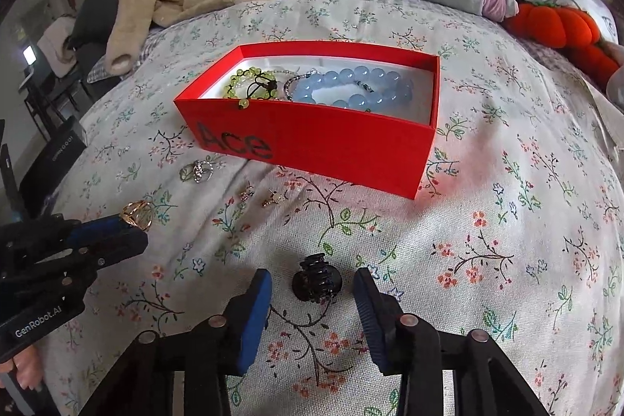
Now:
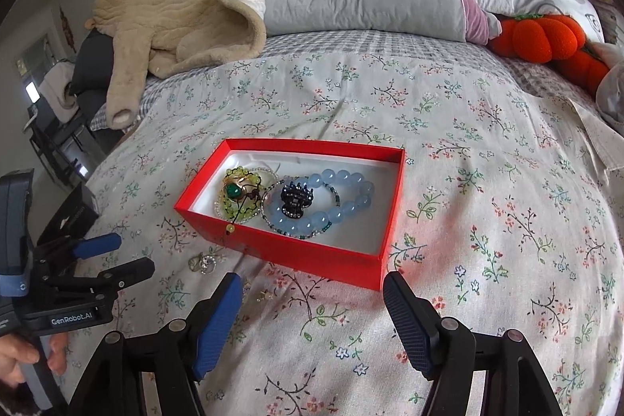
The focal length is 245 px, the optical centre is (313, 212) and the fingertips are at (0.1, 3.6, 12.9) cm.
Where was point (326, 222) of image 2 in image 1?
[365, 106]
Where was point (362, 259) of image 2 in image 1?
[413, 129]
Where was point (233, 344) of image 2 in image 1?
[226, 261]
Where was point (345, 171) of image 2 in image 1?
[380, 69]
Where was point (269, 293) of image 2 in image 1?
[278, 195]
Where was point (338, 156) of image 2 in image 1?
[368, 60]
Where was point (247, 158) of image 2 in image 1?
[262, 63]
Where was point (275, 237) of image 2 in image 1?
[302, 105]
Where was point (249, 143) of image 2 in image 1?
[266, 48]
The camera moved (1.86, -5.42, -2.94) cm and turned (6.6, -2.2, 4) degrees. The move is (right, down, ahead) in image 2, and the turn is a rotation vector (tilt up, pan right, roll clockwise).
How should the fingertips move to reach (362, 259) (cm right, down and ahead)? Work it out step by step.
Same point in image 1: (413, 129)
Lens distortion: too large to triangulate
Depth ≈ 13.1 cm
Right of the camera = (x - centre x) * depth / focal length = (362 - 313) * 13.1 / 245 = 2.6 cm
Down from the camera = (y - centre y) * depth / focal length = (259 - 212) * 13.1 / 245 = 2.5 cm
Offset = (right, down, depth) - fingertips = (2.6, 2.5, 13.1) - (0.1, 3.6, 12.9) = (2.5, -1.1, 0.2) cm
Between the fingers? maybe
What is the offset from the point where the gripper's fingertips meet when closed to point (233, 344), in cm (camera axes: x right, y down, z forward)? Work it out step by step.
Same point in image 1: (226, 261)
Lens distortion: too large to triangulate
Depth ≈ 16.2 cm
Right of the camera ≈ -6.2 cm
Down from the camera ≈ 10.2 cm
Offset = (right, down, depth) - fingertips = (-6.2, 10.2, 16.2) - (0.1, 3.6, 12.9) = (-6.3, 6.6, 3.3) cm
Between the fingers? no
